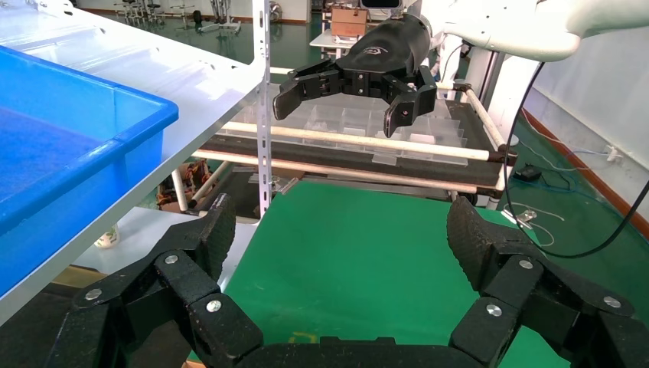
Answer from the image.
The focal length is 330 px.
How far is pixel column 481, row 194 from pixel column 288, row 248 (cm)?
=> about 65.1 centimetres
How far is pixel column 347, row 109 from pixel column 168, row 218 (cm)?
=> about 74.2 centimetres
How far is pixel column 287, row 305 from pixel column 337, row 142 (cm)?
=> about 56.5 centimetres
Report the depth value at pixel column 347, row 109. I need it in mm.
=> about 1276 millimetres
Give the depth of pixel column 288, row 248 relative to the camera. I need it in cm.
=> about 65.6 centimetres
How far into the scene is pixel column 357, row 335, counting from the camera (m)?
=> about 0.510 metres
